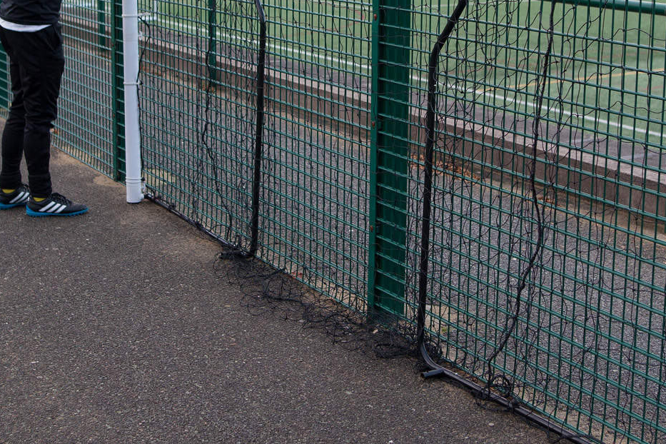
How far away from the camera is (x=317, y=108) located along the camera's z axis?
16.5 ft

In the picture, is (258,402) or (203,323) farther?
(203,323)

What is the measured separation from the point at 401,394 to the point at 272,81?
173 cm

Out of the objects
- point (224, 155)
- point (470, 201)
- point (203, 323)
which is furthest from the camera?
point (224, 155)

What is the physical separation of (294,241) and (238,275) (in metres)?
0.31

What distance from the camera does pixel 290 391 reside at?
13.5ft

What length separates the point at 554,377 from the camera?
13.0 feet

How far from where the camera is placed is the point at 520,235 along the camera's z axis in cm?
387

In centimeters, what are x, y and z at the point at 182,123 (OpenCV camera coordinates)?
(-81, -54, 610)

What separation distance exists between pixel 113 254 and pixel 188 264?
430mm

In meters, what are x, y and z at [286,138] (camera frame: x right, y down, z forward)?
(-0.22, -0.40, 5.25)

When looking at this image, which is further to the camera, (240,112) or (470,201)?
(240,112)

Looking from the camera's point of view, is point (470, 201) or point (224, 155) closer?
point (470, 201)

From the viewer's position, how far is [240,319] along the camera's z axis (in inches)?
189

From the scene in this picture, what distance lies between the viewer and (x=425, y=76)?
14.7ft

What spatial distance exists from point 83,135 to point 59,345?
10.8 ft

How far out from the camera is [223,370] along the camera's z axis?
430cm

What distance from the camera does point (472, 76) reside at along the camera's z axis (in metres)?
3.97

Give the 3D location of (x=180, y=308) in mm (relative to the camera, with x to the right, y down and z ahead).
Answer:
(-659, 369, 4939)

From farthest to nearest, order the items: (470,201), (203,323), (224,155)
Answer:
(224,155) > (203,323) > (470,201)

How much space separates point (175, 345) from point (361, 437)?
1.09 meters

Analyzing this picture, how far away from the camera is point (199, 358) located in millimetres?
4420

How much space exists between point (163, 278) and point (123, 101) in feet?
6.22
